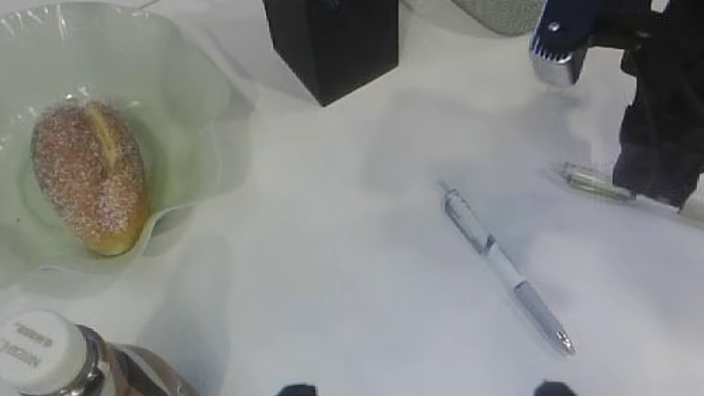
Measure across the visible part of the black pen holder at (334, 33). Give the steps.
True size ≈ 9.6 cm
Edges: (268, 20), (397, 20)
Apparent size = 397 - 268 = 129 px
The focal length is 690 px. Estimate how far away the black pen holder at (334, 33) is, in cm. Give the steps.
Depth = focal length · true size / apparent size = 690 · 9.6 / 129 = 51.3 cm
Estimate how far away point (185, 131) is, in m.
0.50
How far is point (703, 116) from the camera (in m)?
0.33
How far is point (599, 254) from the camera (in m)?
0.47
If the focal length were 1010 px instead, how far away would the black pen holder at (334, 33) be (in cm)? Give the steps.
Depth = focal length · true size / apparent size = 1010 · 9.6 / 129 = 75.2 cm
